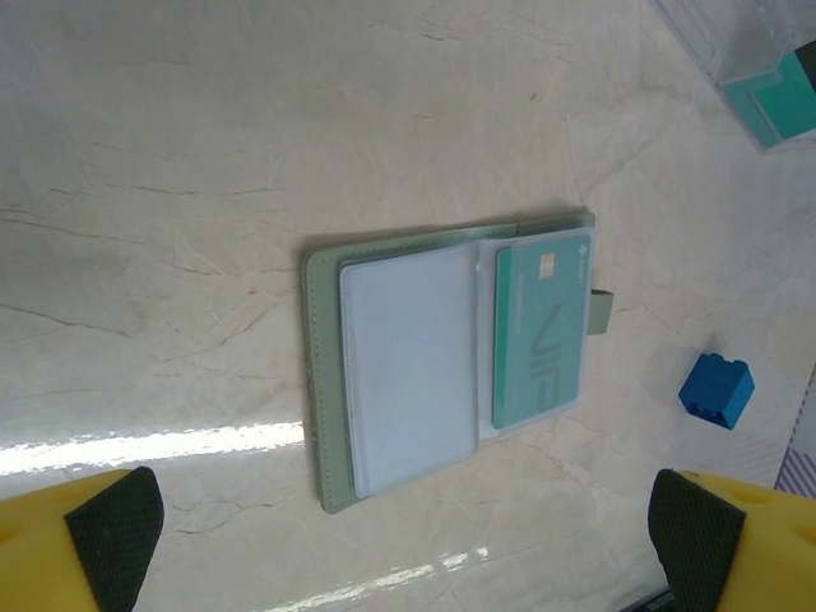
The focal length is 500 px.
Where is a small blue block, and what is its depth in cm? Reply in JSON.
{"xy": [717, 389], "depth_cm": 35.1}
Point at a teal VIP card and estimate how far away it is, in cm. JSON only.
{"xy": [542, 334], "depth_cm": 23.2}
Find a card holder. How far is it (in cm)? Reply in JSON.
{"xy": [408, 370], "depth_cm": 19.7}
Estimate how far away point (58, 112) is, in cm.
12.3
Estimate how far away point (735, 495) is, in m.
0.077
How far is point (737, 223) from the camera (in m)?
0.356
